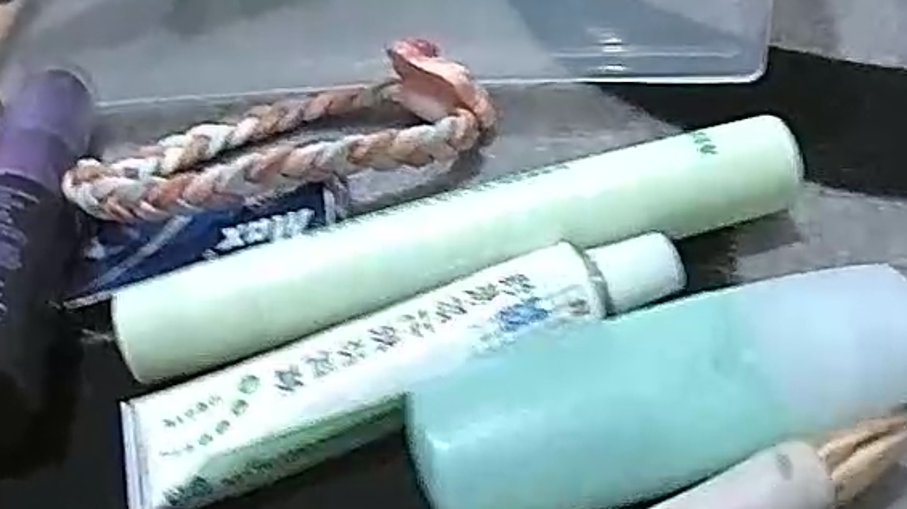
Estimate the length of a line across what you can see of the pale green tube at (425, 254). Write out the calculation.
Physical size ≈ 10.5 cm
Edges: (115, 340), (798, 152)
Size in pixels = √((798 − 115)² + (340 − 152)²) = 708 px
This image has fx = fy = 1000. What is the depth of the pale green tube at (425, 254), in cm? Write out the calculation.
Distance = focal length × physical size ÷ size in pixels = 1000 × 10.5 ÷ 708 = 14.8 cm
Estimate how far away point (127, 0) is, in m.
0.176
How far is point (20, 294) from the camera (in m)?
0.139
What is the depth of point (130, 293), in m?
0.140
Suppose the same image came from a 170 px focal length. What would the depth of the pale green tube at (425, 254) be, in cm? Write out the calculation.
Distance = focal length × physical size ÷ size in pixels = 170 × 10.5 ÷ 708 = 2.5 cm
